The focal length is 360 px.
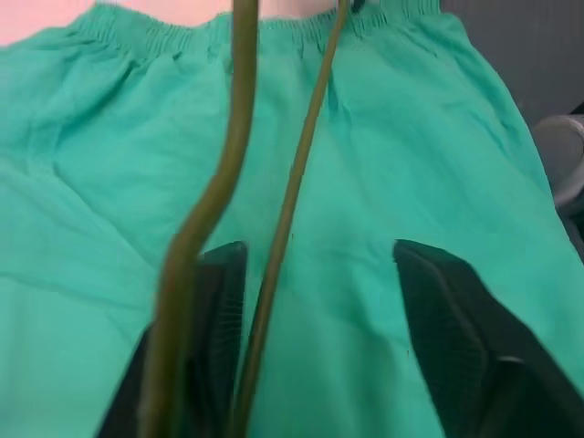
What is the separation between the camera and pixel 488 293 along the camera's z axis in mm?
70

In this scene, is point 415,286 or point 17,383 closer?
point 415,286

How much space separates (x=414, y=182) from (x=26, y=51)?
0.225 m

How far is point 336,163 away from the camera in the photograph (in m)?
0.166

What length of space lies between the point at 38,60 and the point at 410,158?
8.22 inches

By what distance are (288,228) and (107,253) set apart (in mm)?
80

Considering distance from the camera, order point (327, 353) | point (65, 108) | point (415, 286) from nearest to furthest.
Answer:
point (415, 286) < point (327, 353) < point (65, 108)

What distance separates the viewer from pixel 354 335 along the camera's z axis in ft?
0.447

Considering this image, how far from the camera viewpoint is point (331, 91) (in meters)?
0.192

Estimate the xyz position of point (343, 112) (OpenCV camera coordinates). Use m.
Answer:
(0.027, -0.056, 0.186)

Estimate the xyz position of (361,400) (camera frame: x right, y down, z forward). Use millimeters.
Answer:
(25, 63, 126)

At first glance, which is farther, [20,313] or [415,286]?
[20,313]

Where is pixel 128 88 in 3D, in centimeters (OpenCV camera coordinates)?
(-9.4, -7.7, 20.5)

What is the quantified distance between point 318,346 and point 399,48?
0.550 feet

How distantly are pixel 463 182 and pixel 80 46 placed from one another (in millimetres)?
224

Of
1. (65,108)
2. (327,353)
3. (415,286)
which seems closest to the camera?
(415,286)

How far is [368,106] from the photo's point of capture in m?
0.182

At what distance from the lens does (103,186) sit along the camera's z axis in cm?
17.2

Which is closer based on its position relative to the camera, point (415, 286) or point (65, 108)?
point (415, 286)

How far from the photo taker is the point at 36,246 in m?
0.159

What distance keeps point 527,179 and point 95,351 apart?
20.0cm

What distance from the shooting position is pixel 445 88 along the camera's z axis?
18.7 cm

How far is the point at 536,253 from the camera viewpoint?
145 millimetres
